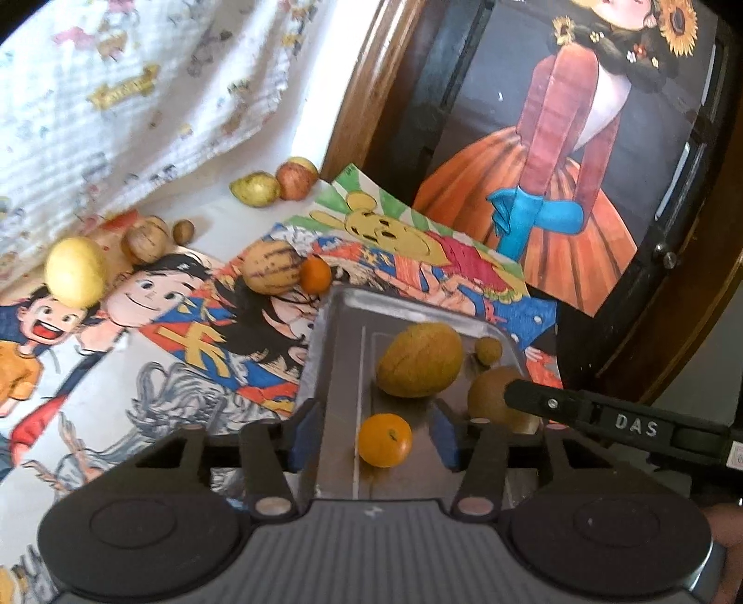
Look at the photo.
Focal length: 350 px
Query: For someone standing across from the camera and looking straight back at it, is the small round fruit at (385, 435) to the right or left of the striped fruit at (272, 265)?
Result: left
Query: To crop away whatever lies beyond the small round fruit at (385, 435), on the side opposite the striped fruit at (272, 265), which edge of the image would you trim, right or left?
Result: right
Query: Lowering the maximum range of a depth filter until one of the striped fruit at (272, 265) or the small round fruit at (385, 435) is dropped, which goes first?
Result: the striped fruit
